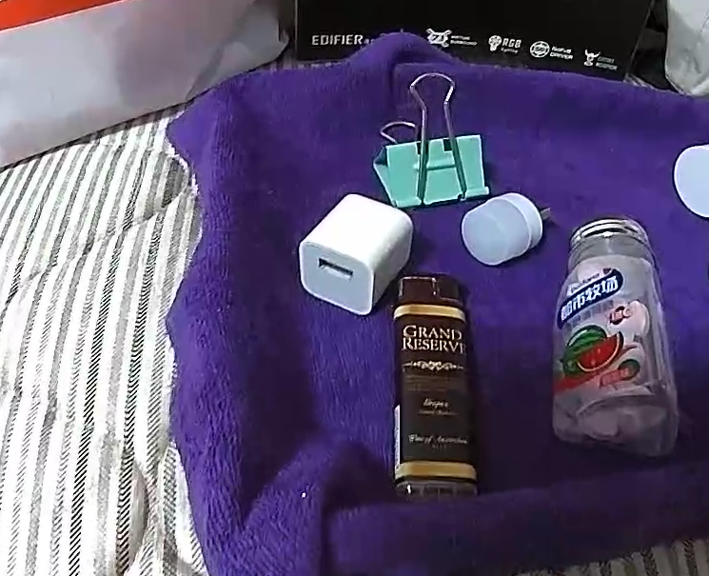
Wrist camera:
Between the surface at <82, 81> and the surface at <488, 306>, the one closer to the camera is the surface at <488, 306>.
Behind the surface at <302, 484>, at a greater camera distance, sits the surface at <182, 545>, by 2.6cm.
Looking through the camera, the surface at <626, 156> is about 27.3cm away.
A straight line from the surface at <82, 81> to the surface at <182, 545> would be 21.3cm long.
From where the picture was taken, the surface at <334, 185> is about 23.7cm away.
